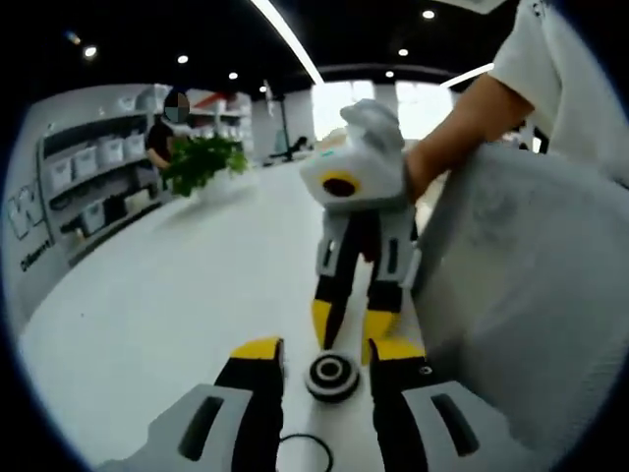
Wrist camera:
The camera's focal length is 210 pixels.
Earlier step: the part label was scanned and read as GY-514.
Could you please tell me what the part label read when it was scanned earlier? GY-514
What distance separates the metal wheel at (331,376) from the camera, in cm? 13.3
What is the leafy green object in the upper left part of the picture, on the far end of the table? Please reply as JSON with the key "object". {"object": "plant"}
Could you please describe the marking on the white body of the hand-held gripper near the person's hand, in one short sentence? It has a yellow oval with a dark center.
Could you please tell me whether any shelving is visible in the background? Yes, on the left.
